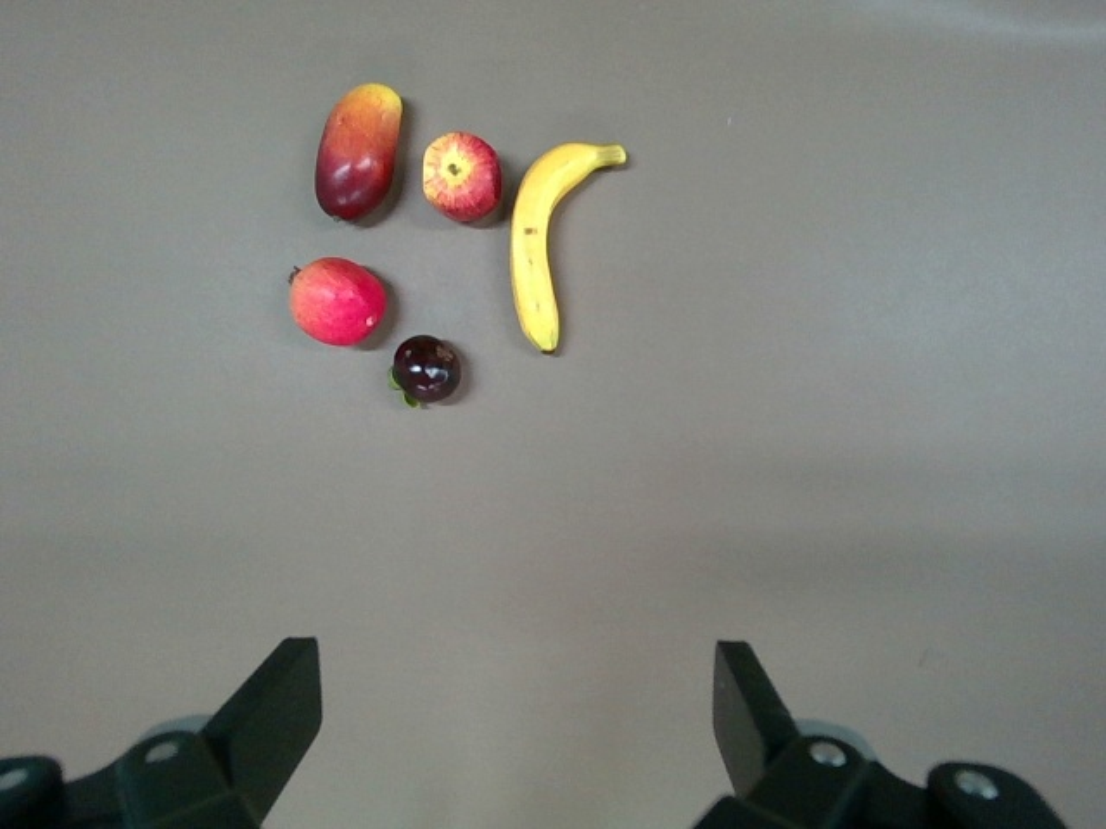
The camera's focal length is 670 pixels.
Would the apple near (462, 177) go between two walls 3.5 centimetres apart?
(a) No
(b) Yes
a
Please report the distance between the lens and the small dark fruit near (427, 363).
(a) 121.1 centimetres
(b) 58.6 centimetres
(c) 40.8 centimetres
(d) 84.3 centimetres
b
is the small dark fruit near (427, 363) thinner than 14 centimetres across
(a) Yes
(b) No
a
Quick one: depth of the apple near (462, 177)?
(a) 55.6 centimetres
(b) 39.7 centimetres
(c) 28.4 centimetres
a
